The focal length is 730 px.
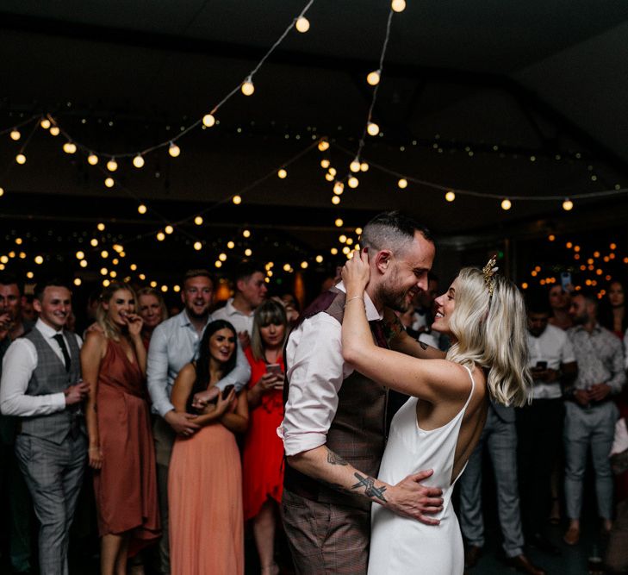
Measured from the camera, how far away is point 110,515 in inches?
140

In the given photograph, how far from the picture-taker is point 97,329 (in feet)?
12.6

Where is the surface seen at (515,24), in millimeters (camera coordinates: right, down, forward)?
(1500, -1956, 5469)

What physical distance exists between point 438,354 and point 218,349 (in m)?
1.58

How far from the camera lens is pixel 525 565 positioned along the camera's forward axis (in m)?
4.05

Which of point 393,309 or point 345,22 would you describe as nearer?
point 393,309

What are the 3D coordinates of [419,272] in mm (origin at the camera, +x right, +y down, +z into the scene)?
(280, -39, 1939)

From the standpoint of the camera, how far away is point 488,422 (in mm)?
4227

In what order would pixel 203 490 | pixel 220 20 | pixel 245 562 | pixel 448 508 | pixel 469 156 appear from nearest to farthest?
pixel 448 508 < pixel 203 490 < pixel 245 562 < pixel 220 20 < pixel 469 156

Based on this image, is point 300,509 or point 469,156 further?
point 469,156

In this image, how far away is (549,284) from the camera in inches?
343

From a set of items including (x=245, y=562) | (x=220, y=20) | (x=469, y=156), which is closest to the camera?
(x=245, y=562)

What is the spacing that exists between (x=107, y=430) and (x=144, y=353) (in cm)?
50

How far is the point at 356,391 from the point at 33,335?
217cm

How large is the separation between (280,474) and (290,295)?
2.64 m

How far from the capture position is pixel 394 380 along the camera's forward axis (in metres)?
1.74

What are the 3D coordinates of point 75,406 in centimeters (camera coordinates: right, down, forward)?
(-117, 58, 360)

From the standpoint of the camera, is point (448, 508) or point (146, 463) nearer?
point (448, 508)

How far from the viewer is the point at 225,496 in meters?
3.49

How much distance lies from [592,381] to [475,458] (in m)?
1.00

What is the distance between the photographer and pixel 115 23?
538cm

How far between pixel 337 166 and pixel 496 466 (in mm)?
5461

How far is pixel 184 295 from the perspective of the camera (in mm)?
4215
